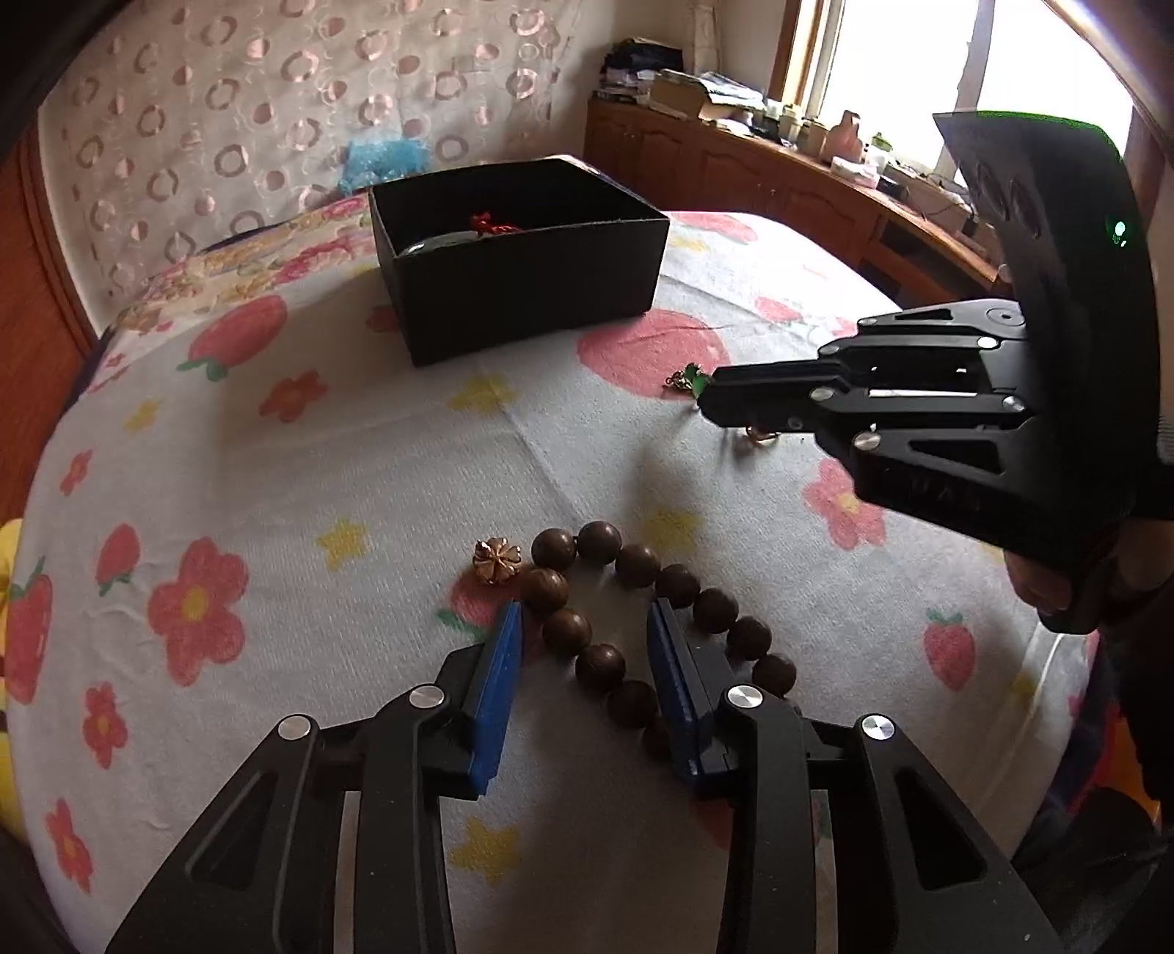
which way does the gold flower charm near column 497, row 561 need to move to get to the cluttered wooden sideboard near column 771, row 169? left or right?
right

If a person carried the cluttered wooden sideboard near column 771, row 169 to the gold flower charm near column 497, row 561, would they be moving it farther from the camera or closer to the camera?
closer

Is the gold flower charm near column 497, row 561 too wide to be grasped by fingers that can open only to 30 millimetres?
no

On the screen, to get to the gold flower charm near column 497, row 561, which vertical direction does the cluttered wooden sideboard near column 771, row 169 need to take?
down

